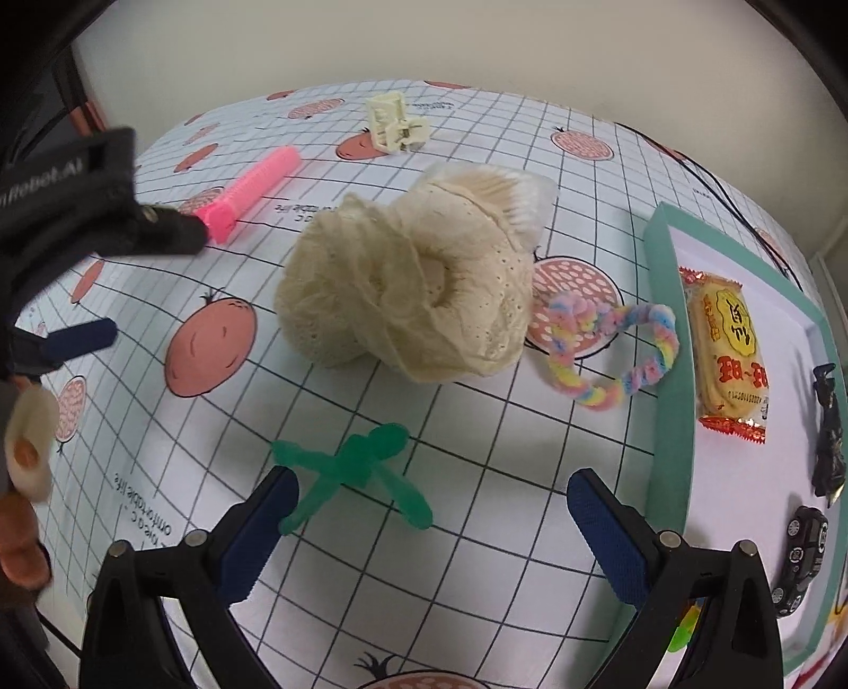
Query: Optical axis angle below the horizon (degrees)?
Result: 61
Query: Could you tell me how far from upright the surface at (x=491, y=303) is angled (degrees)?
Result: 70
